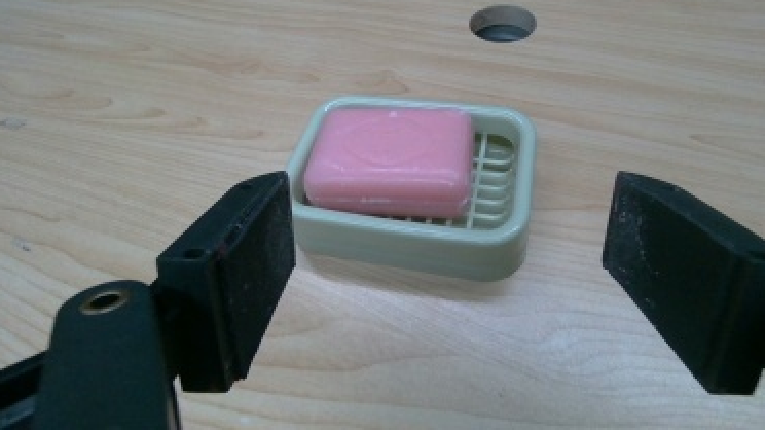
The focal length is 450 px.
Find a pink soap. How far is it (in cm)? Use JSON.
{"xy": [389, 153], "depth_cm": 20.9}
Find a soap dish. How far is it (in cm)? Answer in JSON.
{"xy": [469, 247], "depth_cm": 19.3}
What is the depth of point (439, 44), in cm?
33.0
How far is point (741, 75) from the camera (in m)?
0.280
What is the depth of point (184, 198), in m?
0.263
